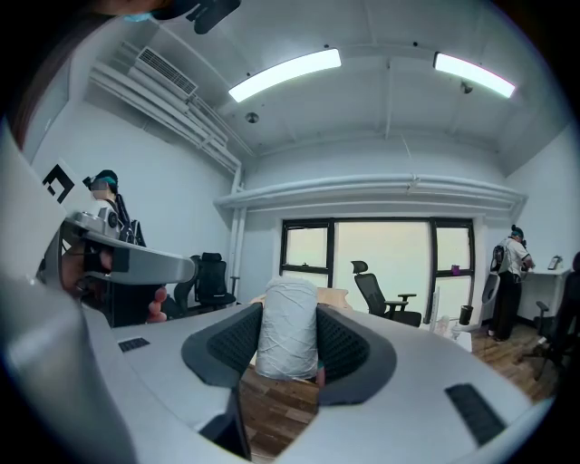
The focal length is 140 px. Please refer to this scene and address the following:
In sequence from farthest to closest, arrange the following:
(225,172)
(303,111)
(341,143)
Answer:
(225,172)
(341,143)
(303,111)

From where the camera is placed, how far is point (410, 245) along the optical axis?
1.724 metres

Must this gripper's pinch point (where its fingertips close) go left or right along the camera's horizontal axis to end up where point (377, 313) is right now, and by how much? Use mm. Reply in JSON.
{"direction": "right", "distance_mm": 1026}

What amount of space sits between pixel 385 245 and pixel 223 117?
3.337 meters

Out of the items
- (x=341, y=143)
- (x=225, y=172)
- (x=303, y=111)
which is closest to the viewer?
(x=303, y=111)

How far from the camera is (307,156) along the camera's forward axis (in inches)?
84.68

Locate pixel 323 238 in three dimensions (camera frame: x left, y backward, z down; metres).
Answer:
(-0.575, -2.287, 0.088)

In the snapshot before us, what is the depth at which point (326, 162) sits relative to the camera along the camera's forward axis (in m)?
2.005

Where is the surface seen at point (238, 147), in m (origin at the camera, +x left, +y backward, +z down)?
(1.029, -2.351, -1.725)

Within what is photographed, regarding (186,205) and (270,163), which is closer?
(186,205)

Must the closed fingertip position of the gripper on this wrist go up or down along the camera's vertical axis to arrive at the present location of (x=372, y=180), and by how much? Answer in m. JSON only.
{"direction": "up", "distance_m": 0.662}

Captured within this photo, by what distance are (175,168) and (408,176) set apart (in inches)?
120.60

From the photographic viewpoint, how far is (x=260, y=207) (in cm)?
246.7

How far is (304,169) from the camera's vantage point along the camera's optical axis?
213.6cm

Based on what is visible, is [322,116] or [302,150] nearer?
[322,116]

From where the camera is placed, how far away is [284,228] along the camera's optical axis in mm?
2529

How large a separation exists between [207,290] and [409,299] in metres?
3.044

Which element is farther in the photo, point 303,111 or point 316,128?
point 316,128

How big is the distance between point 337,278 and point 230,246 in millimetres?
1953

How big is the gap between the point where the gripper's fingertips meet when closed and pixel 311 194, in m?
1.885

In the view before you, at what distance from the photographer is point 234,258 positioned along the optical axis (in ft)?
7.732

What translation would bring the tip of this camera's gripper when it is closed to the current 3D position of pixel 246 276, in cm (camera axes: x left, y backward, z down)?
(80.2, -229.9, 75.2)

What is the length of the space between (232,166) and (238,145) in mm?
505

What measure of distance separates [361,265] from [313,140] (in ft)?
7.274

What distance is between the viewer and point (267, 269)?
2.274 m

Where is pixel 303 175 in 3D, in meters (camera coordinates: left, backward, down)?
(-0.209, -2.125, -0.959)

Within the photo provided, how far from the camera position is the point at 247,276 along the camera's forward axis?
94.56 inches
